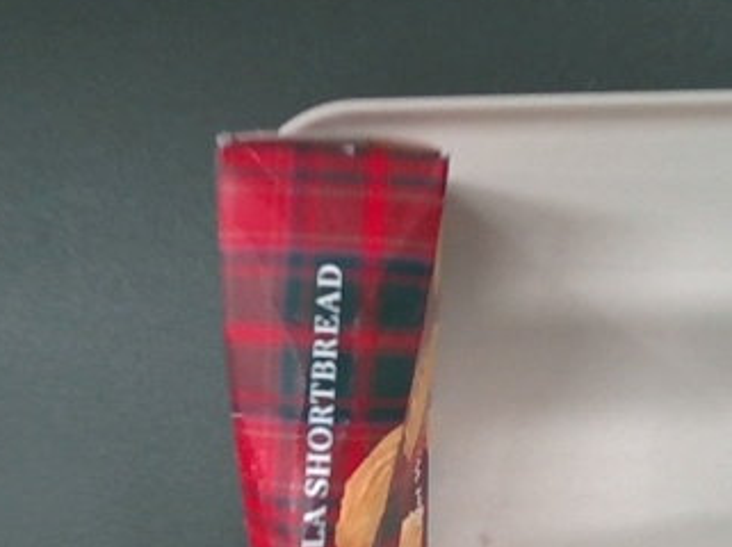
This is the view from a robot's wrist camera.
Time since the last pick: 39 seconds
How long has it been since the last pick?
39 seconds

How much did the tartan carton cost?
Can't tell from the photo.

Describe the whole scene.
A red tartan carton with white lettering and a picture of golden food lies at the edge of a pale tray. The tray rests on a plain, dark grey-green surface. The carton runs off the bottom of the photo, and the tray runs off the right side.

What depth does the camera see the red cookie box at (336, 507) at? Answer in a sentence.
The red cookie box at (336, 507) appears at a camera distance of 151 mm.

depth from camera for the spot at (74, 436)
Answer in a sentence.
Judging by eye, the spot at (74, 436) is 262 mm from the camera.

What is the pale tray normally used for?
Holding or carrying things.

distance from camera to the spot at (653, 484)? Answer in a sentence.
The depth of the spot at (653, 484) is 258 mm.

